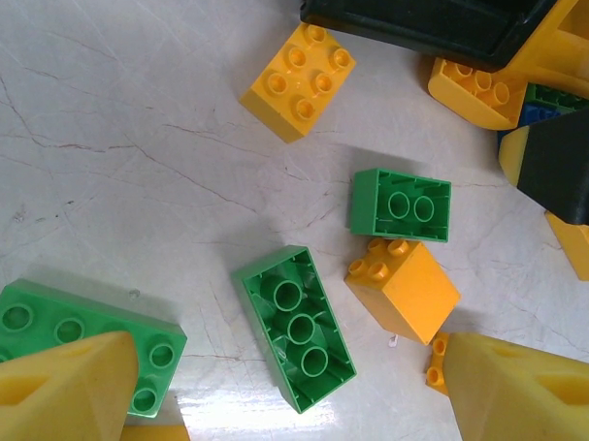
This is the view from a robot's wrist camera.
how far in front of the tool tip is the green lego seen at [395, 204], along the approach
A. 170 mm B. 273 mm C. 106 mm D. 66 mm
C
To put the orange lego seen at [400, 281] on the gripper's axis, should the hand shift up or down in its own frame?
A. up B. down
B
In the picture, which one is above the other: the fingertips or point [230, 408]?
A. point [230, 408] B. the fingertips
B
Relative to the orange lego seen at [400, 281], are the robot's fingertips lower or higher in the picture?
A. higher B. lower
B
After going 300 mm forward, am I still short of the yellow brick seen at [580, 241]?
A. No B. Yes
A
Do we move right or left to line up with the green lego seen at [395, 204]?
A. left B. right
B
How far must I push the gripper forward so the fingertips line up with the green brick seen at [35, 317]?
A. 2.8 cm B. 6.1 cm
A
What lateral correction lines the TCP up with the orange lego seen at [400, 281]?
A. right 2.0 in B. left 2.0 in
A
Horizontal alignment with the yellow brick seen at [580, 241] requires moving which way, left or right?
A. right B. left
A
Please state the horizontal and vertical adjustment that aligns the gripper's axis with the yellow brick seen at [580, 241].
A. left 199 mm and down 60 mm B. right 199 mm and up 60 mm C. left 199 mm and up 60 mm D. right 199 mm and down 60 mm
D
